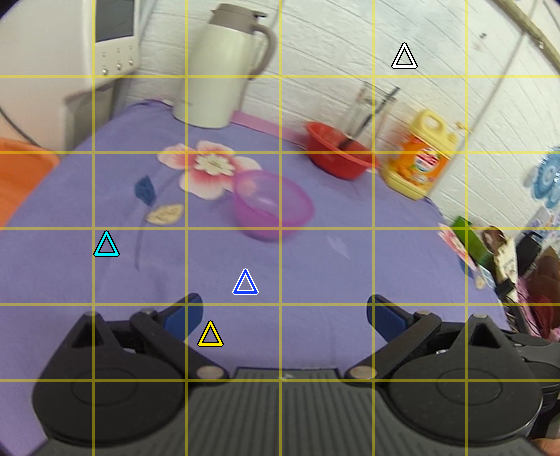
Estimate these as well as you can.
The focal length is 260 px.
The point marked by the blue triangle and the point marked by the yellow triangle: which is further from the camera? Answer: the point marked by the blue triangle
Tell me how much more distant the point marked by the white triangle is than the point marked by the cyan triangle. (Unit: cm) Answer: 29.3 centimetres
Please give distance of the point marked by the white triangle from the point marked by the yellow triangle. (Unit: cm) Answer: 70.1 centimetres
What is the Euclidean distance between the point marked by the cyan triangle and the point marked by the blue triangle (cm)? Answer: 14.2 centimetres
